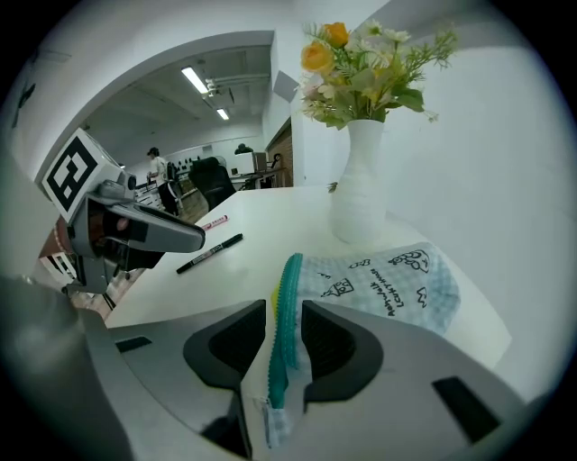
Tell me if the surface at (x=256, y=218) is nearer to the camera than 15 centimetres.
No

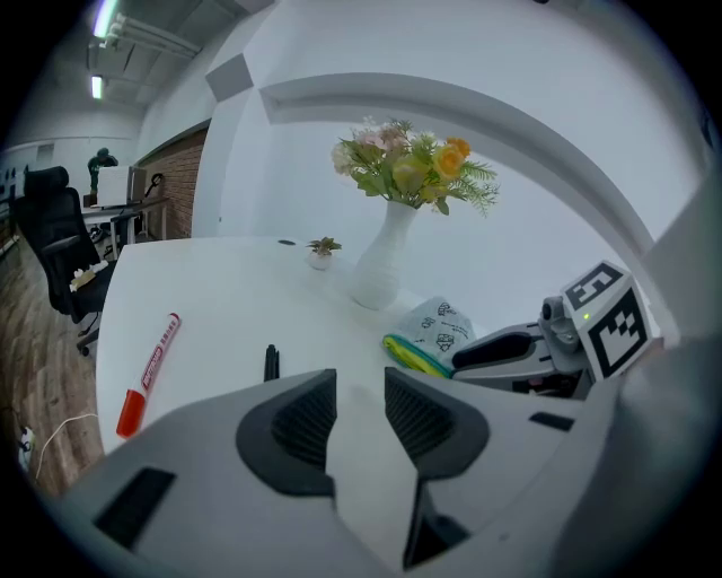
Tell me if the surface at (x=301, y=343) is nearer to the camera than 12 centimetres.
No

